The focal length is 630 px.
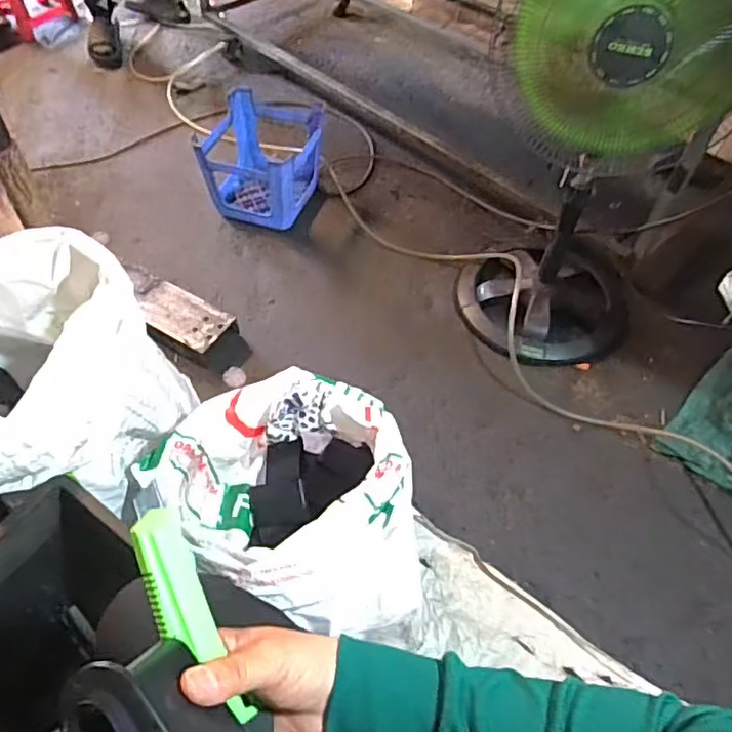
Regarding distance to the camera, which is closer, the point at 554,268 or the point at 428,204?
the point at 554,268

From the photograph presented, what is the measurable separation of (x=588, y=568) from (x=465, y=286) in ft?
2.34

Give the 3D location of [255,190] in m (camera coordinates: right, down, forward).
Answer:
(-0.323, -0.511, 1.791)

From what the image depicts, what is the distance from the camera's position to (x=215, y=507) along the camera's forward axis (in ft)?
3.76

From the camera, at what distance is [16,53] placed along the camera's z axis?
2314mm

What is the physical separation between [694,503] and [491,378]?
0.47 m

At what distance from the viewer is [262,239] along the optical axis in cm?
172.1

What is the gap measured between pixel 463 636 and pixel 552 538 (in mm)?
269

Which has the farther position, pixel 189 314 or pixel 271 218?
pixel 271 218

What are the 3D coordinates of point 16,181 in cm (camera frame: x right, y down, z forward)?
(-83.3, -44.0, 141.1)

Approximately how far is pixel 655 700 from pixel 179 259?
1.56 m

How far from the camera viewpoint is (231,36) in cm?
232.1

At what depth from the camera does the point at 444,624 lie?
1174 millimetres

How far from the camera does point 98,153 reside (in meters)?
1.98

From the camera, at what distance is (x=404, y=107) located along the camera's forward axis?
2016 mm

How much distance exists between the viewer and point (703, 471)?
1.37 m

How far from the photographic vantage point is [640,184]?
1.85m

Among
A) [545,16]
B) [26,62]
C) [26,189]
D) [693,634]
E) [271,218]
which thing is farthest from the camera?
[26,62]

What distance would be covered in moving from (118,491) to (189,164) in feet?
4.05

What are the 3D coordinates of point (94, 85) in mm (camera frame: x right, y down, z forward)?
(-971, -1004, 2139)

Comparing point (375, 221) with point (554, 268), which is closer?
point (554, 268)

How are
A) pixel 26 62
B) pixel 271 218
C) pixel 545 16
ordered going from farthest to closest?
pixel 26 62 → pixel 271 218 → pixel 545 16

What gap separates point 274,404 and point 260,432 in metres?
0.06
